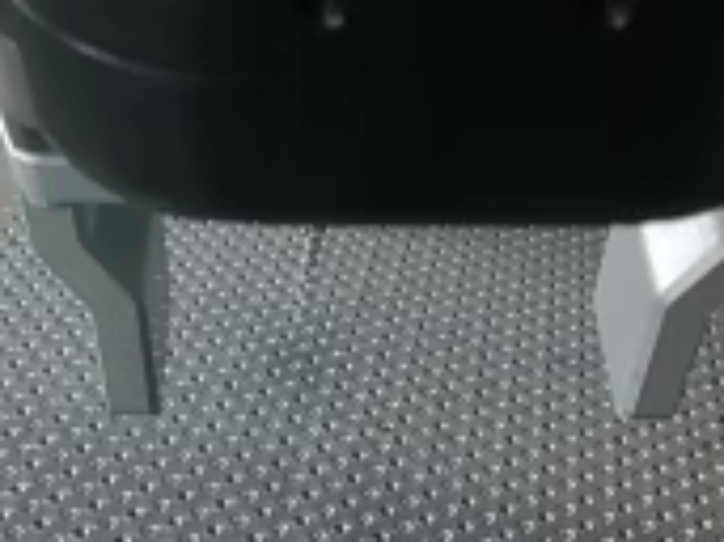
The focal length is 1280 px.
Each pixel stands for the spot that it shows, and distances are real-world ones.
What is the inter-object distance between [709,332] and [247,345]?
30.2 cm

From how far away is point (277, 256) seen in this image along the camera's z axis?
33.67 inches

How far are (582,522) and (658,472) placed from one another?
68 mm

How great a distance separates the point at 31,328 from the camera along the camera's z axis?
74.3cm

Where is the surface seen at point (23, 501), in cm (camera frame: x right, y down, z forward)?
(-16.4, 11.2, 61.4)

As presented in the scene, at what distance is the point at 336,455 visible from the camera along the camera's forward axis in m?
0.68

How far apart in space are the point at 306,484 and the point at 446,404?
0.376 ft

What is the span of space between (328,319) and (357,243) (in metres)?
0.10

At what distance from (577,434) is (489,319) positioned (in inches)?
4.67

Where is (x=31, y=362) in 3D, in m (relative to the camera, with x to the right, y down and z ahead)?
(-0.186, 0.051, 0.713)

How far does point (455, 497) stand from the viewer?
66.2 cm

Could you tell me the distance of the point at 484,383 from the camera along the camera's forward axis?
0.76 m

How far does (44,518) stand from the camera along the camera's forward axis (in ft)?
1.99

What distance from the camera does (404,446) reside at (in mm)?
694

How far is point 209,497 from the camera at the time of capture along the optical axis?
636 millimetres

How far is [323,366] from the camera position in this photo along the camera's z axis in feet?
2.46

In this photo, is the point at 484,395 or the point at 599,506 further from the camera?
the point at 484,395

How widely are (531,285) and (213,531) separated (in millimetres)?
332

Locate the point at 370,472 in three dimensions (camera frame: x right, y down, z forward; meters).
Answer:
(0.004, 0.106, 0.671)
